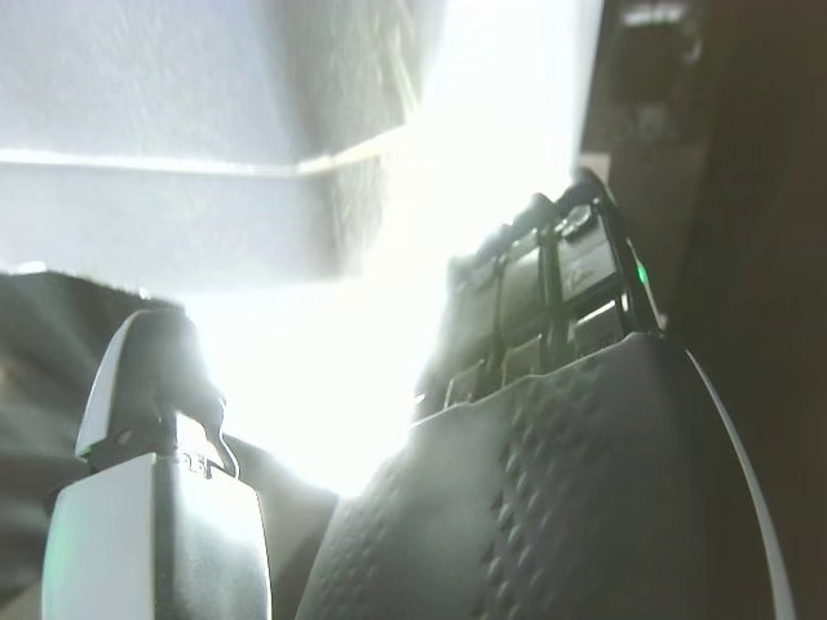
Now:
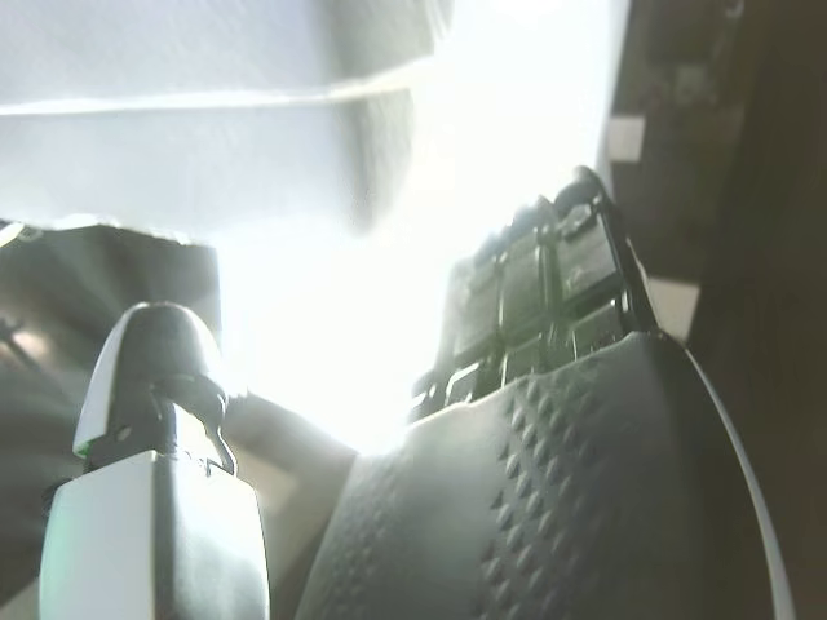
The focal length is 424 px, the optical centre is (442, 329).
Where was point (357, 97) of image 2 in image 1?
[327, 171]
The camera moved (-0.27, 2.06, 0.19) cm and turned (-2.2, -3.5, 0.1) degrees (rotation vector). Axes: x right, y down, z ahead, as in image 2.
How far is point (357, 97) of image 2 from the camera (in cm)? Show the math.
In image 1: (327, 171)
Lens distortion: small
With the camera's turn undone = (327, 171) rotated by (2.2, 3.5, -0.1) degrees = (353, 155)
Shift in y = 155 − 97 = 58 px
Pixels from centre = 155 − 329 = -174 px
Depth = (focal length × move down − pixels from centre × move ahead) ÷ shift = (424 × 2.06 − (-174) × 0.19) ÷ 58 = (873.44 − (-33.06)) ÷ 58 = 906.5 ÷ 58 = 15.6 cm
